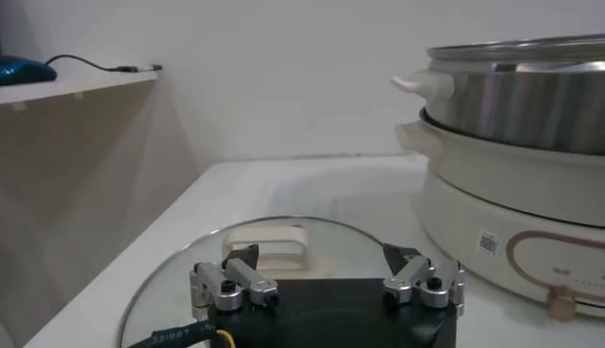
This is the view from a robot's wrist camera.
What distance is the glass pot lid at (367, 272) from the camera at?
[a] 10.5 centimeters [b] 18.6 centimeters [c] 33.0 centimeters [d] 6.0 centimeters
[c] 33.0 centimeters
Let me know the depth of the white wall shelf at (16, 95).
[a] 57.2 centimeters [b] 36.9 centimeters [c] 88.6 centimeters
[b] 36.9 centimeters
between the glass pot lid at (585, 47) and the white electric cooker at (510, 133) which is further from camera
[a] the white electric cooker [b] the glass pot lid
[a] the white electric cooker
